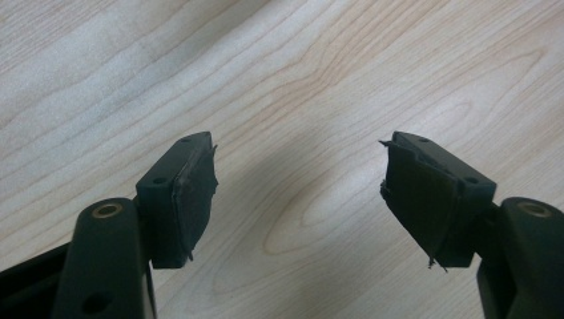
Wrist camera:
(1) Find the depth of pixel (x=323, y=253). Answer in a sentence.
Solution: Pixel (x=323, y=253) has a depth from the camera of 5.6 inches.
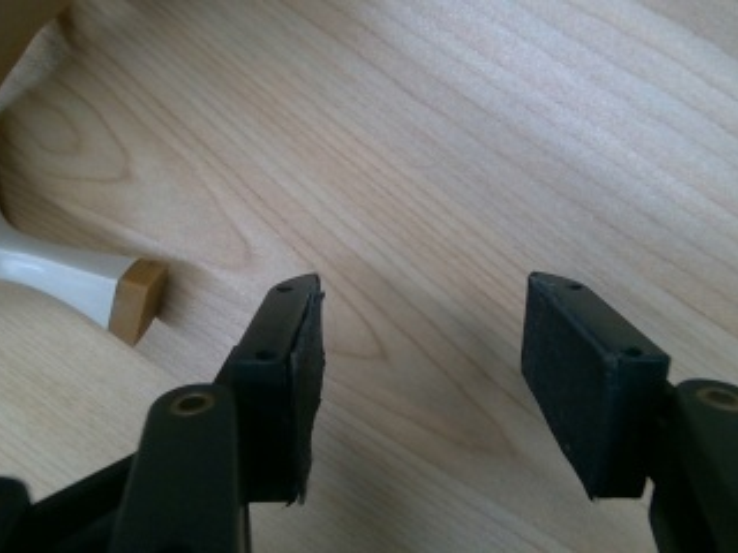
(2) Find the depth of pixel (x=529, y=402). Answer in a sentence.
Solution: Pixel (x=529, y=402) has a depth from the camera of 4.8 inches.
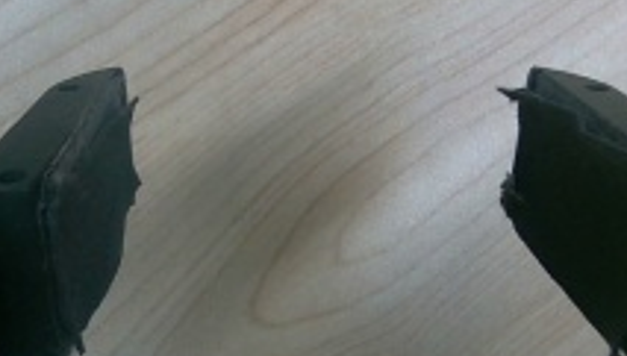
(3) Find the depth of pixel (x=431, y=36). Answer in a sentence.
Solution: Pixel (x=431, y=36) has a depth from the camera of 5.4 inches.
